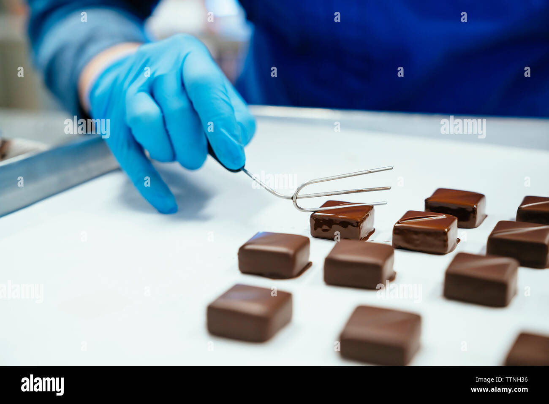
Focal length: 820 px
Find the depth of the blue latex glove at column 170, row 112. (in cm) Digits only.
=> 40.1
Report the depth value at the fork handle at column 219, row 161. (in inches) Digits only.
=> 16.0
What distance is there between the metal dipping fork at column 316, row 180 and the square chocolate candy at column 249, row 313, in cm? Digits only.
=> 10.6
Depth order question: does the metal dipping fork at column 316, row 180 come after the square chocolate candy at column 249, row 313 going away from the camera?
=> yes
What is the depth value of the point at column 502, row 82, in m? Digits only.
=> 0.531
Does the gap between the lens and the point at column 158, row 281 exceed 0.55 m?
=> no
